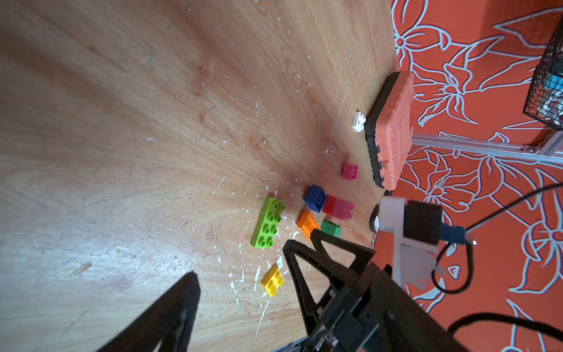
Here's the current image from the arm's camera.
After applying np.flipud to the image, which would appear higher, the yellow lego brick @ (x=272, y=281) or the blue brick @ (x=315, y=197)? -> the yellow lego brick
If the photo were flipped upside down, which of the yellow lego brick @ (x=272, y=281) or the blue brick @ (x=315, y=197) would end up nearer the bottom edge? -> the blue brick
